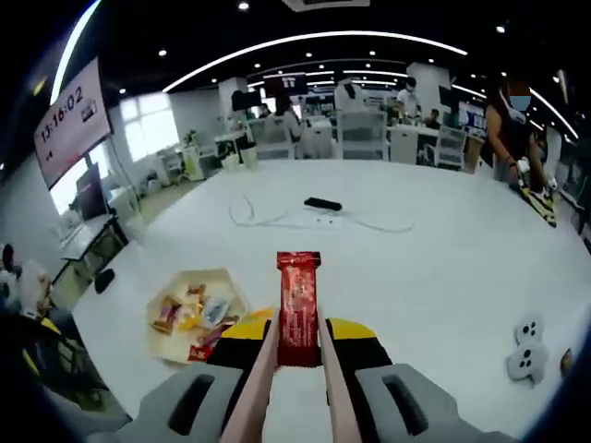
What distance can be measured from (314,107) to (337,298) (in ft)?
20.193

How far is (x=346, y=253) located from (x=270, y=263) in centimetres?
16.1

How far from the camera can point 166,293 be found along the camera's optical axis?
31.9cm

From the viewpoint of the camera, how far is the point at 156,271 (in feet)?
1.344

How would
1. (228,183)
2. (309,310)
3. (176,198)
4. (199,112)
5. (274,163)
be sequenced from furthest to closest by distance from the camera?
1. (199,112)
2. (176,198)
3. (274,163)
4. (228,183)
5. (309,310)

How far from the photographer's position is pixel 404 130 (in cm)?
205.2

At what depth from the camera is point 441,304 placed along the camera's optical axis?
257 mm

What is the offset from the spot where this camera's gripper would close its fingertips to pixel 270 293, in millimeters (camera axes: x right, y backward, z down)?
(-62, -210, 61)

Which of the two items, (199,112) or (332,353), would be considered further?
(199,112)

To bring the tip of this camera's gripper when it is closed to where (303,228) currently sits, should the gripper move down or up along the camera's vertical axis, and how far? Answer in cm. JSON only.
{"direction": "up", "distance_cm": 5.8}

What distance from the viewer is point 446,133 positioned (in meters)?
1.810

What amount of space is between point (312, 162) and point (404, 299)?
2.705ft

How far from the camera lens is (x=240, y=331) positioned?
84 mm

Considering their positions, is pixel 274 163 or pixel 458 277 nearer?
pixel 458 277

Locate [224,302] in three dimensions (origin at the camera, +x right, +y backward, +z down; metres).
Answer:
(-0.128, -0.308, 0.126)

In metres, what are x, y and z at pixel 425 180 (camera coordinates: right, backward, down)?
(0.530, -0.678, -0.206)

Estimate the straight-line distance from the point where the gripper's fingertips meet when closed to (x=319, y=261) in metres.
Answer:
0.041

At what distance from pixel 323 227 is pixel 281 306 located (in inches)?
14.59

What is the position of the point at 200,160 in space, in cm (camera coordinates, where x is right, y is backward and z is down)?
(-191.7, -334.8, -136.9)

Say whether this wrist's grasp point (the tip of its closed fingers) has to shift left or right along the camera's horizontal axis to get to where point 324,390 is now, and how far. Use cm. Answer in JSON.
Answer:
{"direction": "right", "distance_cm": 2.3}

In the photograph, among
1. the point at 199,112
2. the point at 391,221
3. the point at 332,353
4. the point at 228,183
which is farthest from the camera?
the point at 199,112

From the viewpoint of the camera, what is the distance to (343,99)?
5.970 feet

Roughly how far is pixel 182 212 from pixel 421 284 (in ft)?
2.639

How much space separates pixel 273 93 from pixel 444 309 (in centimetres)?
289.1

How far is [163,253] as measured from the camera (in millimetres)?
472

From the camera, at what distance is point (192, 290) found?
33.9 centimetres
